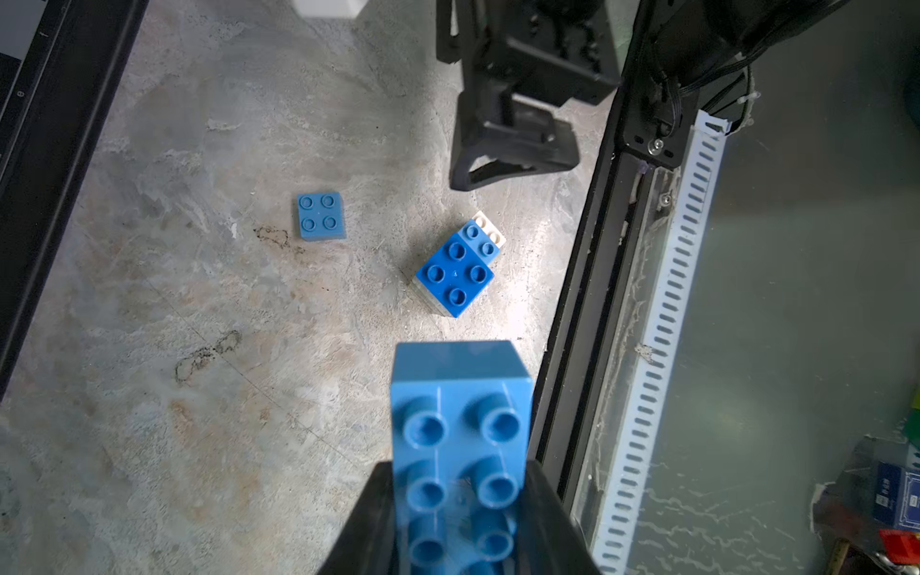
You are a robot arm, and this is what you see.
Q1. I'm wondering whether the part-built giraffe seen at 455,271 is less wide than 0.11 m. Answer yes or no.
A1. Yes.

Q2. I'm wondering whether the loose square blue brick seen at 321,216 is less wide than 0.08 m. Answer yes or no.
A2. Yes.

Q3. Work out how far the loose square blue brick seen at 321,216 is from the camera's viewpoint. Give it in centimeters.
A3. Around 25.3 cm.

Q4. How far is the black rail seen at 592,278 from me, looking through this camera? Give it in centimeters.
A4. Around 31.0 cm.

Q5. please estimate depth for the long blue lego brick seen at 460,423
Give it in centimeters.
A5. Around 6.7 cm.

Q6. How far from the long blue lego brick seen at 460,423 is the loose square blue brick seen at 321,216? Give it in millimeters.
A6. Around 229 mm.

